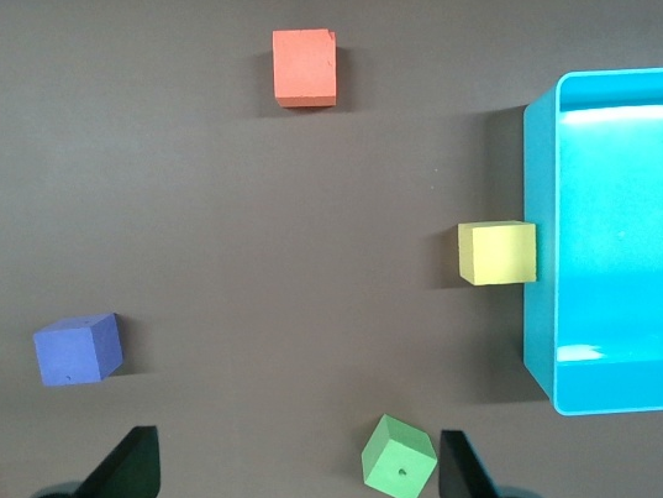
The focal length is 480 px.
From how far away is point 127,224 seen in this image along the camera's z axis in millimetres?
539

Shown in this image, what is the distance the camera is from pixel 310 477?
0.575 meters

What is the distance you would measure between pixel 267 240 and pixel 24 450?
39.9 centimetres

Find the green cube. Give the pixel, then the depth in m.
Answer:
[400, 459], 0.509 m

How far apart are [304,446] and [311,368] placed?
0.100m

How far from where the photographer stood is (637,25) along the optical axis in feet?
1.680

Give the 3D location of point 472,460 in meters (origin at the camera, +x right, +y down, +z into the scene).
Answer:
(0.038, 0.057, 0.126)

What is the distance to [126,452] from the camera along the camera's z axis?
128 millimetres

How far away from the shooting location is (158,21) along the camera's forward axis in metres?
0.514

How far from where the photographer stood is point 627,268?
0.541 meters

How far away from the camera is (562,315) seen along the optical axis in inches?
21.62

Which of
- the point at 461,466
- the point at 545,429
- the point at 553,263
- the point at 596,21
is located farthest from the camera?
the point at 545,429

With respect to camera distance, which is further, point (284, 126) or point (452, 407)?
point (452, 407)

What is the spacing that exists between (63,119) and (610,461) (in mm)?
755

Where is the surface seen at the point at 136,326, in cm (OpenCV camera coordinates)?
(-22.7, 9.1, 55.4)

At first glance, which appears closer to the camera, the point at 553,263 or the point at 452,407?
the point at 553,263

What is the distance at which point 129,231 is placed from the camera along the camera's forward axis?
54.0cm

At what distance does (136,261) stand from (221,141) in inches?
6.59
